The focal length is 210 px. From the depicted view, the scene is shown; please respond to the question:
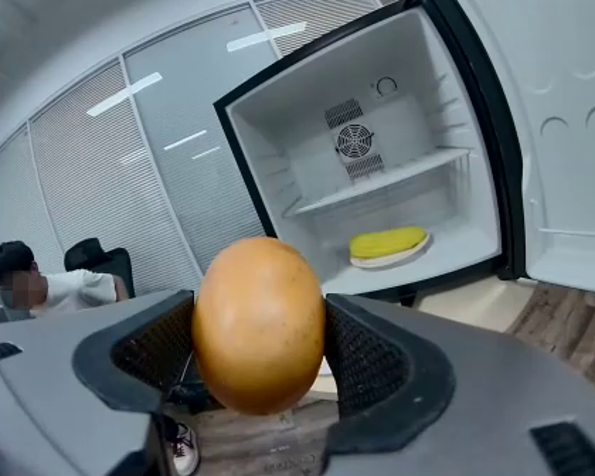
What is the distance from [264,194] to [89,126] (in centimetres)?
173.6

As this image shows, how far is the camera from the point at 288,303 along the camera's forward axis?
0.081 meters

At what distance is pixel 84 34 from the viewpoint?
0.711 meters

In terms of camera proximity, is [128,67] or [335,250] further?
[128,67]

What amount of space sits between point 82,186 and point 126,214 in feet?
1.514

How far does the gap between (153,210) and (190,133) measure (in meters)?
0.591

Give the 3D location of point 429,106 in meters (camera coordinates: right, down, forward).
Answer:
(0.277, -0.244, 0.354)

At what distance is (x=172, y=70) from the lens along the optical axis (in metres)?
1.035

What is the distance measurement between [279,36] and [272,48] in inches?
5.21

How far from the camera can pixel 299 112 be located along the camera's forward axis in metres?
0.454

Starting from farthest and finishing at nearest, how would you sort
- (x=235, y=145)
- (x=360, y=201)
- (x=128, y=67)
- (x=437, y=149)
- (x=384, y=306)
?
(x=128, y=67)
(x=360, y=201)
(x=437, y=149)
(x=235, y=145)
(x=384, y=306)

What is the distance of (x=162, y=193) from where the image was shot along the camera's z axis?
1.232 m

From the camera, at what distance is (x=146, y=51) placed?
3.092ft

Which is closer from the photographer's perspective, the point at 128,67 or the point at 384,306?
the point at 384,306

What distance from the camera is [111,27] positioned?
0.775 m

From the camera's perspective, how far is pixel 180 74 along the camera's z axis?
1.059 meters

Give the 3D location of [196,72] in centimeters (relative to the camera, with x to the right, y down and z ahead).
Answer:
(-67.3, -112.7, 108.1)

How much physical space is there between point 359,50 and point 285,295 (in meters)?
0.397

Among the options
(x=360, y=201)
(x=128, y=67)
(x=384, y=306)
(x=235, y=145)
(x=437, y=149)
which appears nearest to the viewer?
(x=384, y=306)

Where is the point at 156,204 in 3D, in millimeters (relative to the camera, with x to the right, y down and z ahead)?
(-950, -197, 1242)

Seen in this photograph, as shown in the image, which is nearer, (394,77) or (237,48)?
(394,77)

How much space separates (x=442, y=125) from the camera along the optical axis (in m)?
0.344

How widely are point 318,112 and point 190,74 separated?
128.1cm
